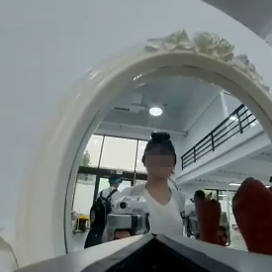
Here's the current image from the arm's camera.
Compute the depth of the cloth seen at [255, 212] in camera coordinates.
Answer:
About 11.5 centimeters
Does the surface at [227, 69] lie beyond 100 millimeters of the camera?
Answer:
Yes
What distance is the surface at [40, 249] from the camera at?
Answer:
About 11.9 centimeters
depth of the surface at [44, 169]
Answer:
About 15.7 centimeters
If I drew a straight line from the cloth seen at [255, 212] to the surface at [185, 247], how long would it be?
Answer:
About 10.7 centimeters
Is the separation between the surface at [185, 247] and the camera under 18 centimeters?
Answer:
Yes
